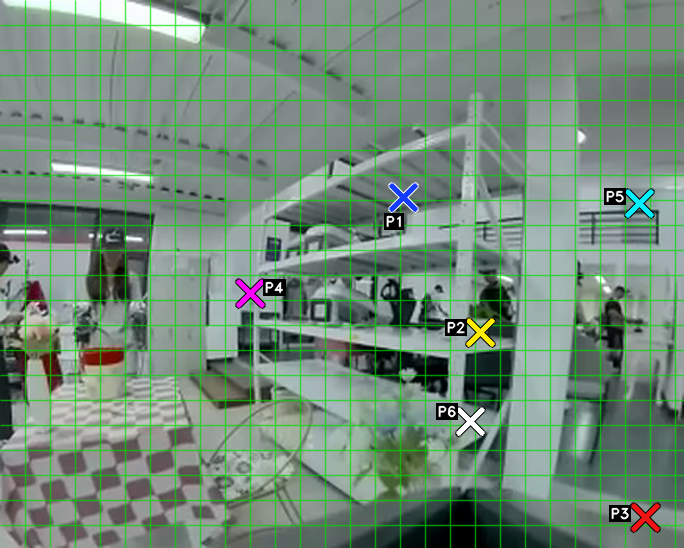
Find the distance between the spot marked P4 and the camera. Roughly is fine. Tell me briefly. 5.5 m or so.
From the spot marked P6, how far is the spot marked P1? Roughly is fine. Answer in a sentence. They're about 1.4 m apart.
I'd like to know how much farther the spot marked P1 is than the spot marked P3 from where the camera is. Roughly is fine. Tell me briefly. 1.3 m, approximately.
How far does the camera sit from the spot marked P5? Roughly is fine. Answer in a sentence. It's about 4.7 m away.
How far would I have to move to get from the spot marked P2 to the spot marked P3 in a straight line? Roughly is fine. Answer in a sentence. They're about 1.3 m apart.
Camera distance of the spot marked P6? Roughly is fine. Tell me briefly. Approximately 1.2 m.
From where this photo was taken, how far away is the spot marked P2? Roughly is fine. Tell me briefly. 1.2 m.
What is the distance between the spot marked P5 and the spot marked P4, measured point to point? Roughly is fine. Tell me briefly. approx 8.6 m
